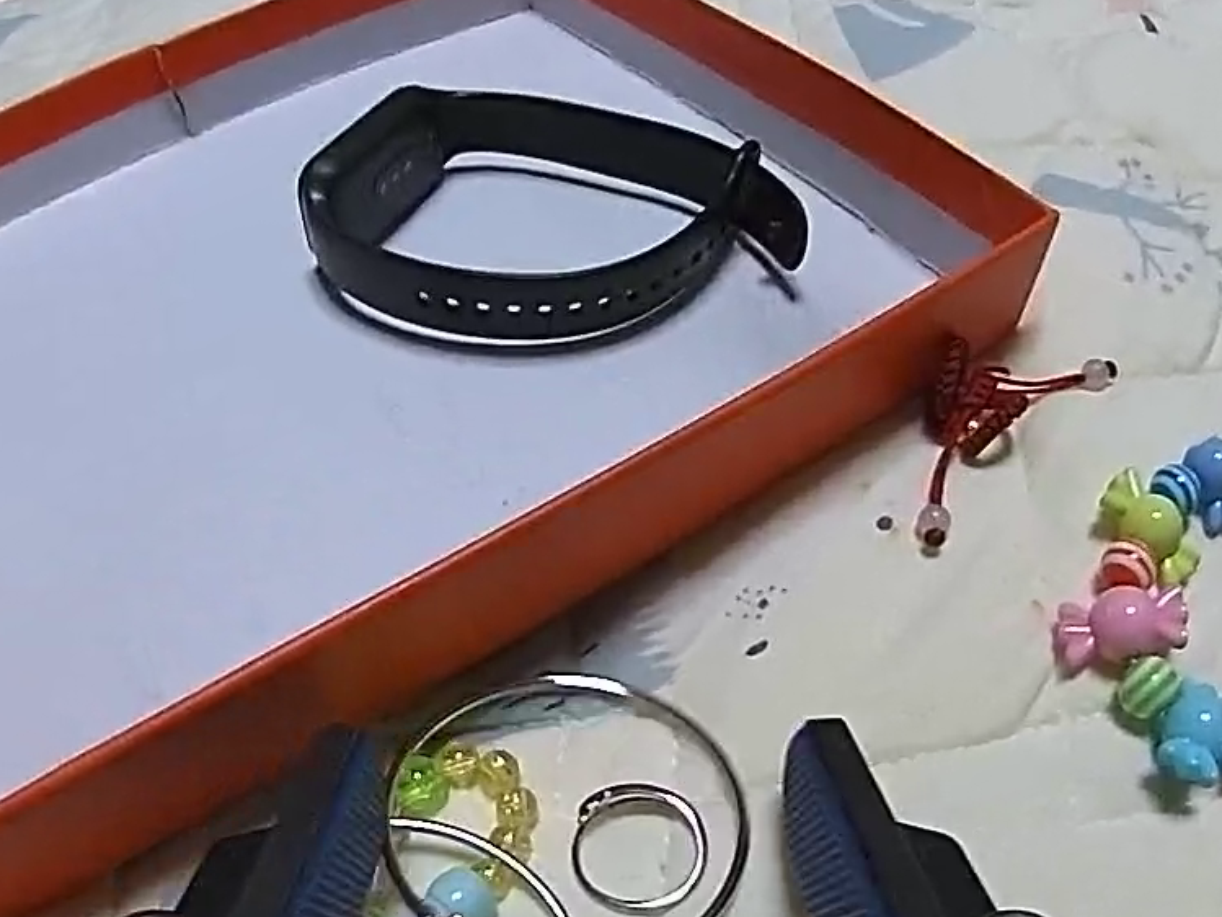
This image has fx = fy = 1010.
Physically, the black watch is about 4 inches in length.
